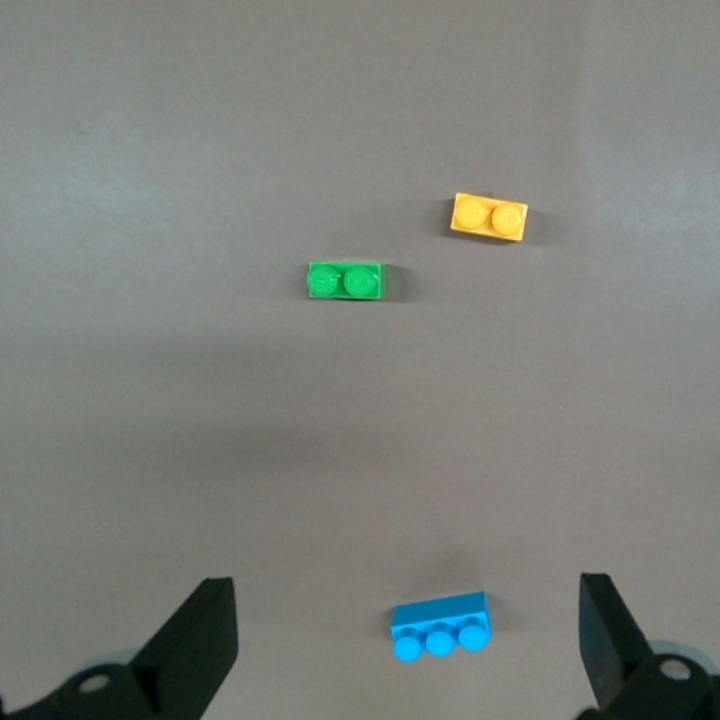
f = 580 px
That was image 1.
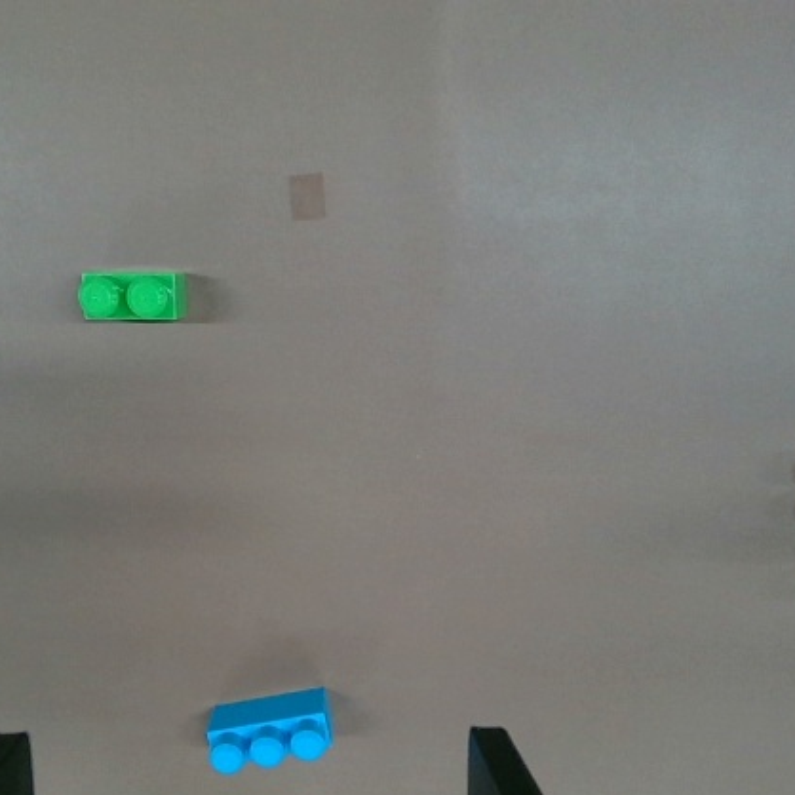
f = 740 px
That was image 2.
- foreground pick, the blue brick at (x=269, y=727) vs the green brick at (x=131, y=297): green brick
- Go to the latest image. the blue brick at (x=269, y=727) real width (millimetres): 56
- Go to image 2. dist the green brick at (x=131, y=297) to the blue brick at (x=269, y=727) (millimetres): 335
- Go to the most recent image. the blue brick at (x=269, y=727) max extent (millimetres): 99
